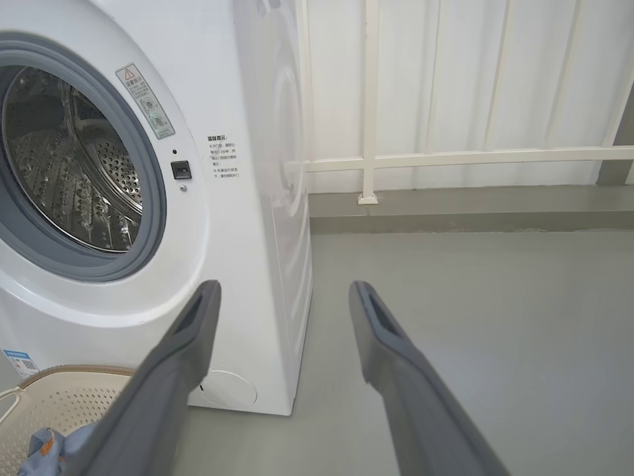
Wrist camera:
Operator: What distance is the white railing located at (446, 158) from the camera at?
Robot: 109.0 cm
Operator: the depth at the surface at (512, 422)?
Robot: 56.3 cm
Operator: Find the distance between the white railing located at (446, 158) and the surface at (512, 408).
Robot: 73.8 cm
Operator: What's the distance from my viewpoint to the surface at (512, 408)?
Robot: 58.3 cm
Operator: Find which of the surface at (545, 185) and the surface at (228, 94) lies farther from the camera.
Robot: the surface at (545, 185)
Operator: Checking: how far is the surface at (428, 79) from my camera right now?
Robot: 102.0 cm
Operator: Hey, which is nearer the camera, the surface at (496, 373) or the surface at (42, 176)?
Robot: the surface at (42, 176)
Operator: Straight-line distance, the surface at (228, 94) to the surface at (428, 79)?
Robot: 89.3 cm
